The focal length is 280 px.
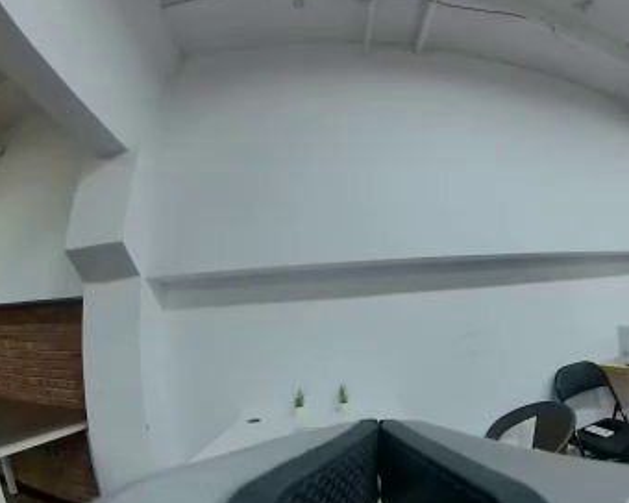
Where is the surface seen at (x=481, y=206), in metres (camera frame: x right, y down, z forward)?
(0.927, -0.281, 1.392)

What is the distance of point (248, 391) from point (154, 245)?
0.907 metres

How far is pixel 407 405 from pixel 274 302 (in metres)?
0.893

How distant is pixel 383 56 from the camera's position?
1.806 metres

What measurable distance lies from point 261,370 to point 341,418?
1.567 ft

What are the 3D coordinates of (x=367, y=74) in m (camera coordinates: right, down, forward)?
(0.309, -1.208, 1.743)

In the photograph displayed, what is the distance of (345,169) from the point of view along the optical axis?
150.6 cm

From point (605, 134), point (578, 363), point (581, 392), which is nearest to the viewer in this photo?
point (581, 392)

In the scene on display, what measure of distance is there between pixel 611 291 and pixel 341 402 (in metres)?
2.081

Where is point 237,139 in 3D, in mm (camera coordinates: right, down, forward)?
(-456, -650, 1621)

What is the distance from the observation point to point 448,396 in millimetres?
1243

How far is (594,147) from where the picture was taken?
4.976ft

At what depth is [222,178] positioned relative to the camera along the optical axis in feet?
5.068

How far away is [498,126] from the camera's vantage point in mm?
1571

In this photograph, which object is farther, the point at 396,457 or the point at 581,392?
the point at 581,392

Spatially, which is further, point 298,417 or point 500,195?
point 500,195

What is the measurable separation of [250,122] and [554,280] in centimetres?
215.0

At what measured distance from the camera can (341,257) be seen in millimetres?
1353

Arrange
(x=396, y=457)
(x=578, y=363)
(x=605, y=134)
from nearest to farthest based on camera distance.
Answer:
(x=396, y=457), (x=578, y=363), (x=605, y=134)

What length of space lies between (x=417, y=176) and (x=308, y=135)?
662 millimetres

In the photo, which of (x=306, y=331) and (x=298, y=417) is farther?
(x=306, y=331)

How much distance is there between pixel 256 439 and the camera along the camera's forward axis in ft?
3.158

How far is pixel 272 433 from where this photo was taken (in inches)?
40.10
